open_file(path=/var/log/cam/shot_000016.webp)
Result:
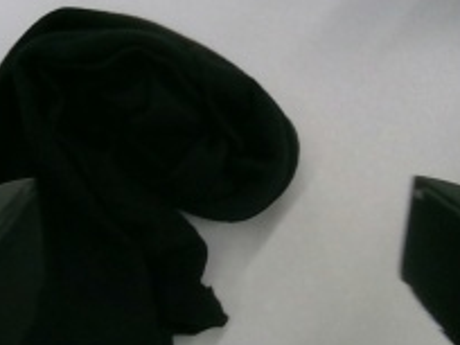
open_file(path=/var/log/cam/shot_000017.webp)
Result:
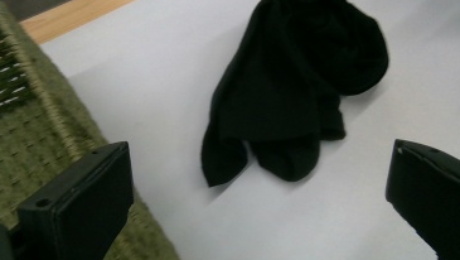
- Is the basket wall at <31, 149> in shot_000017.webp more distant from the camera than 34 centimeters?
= no
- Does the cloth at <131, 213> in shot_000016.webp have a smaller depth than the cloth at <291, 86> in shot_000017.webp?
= yes
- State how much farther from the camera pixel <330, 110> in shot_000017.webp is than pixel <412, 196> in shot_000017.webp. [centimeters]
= 17.7
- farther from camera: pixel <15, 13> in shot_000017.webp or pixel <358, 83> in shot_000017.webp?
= pixel <15, 13> in shot_000017.webp
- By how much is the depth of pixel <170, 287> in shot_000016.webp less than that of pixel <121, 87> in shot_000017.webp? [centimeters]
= 9.2
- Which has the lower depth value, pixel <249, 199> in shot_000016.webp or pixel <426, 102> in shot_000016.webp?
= pixel <249, 199> in shot_000016.webp
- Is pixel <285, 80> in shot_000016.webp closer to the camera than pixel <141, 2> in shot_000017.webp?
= yes
